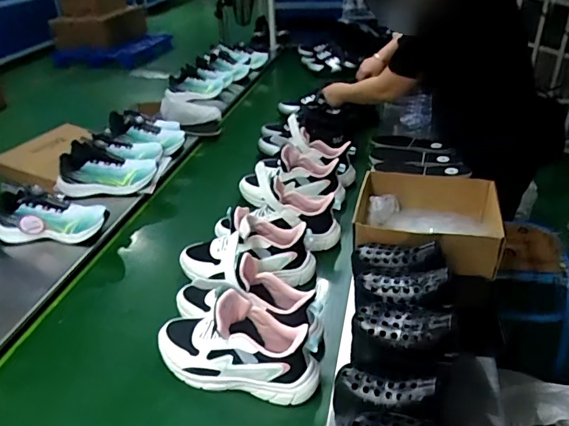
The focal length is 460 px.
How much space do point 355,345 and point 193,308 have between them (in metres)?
0.300

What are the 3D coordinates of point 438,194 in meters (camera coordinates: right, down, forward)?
(0.345, -0.043, 1.020)

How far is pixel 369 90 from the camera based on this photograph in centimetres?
122.9

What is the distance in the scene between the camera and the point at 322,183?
108.5 cm

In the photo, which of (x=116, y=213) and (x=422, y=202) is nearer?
(x=422, y=202)

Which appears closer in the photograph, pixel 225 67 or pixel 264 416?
pixel 264 416

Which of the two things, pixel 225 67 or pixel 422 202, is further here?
pixel 225 67

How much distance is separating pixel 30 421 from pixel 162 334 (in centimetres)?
24.0

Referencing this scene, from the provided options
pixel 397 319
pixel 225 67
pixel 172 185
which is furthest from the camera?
pixel 225 67

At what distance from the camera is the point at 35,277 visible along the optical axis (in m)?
1.036

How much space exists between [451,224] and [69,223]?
0.805 meters

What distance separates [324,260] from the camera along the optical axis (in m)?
1.013

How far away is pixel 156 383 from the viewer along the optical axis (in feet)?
2.492

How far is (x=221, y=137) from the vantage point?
1.508 meters

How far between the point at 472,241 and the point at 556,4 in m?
1.982

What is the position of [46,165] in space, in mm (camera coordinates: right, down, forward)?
(-692, -137, 1328)

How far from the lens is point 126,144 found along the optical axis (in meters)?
1.220

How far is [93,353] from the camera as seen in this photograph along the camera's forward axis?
0.831 metres

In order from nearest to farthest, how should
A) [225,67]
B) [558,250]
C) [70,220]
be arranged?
[70,220] < [558,250] < [225,67]

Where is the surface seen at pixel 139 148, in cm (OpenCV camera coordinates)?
(-38.6, -17.2, 121.6)

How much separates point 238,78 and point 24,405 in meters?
1.413

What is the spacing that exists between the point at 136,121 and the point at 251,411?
917mm

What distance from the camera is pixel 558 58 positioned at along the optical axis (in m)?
2.197
